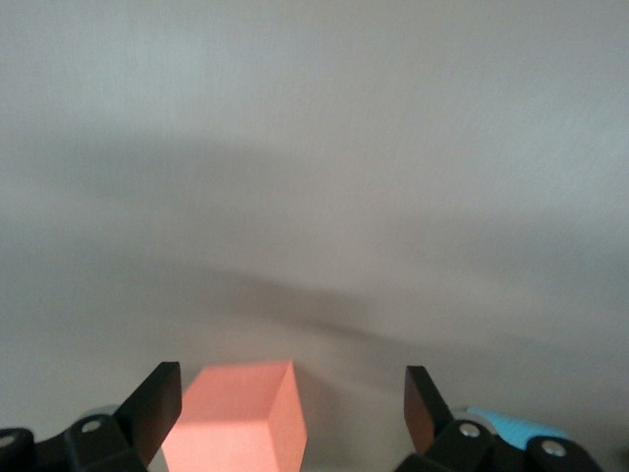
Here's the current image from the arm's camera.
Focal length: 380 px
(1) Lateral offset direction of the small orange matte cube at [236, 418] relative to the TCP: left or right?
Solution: Left
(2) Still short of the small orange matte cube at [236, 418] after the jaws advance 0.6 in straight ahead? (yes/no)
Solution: Yes
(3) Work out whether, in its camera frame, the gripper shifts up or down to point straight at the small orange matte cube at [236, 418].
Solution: Down
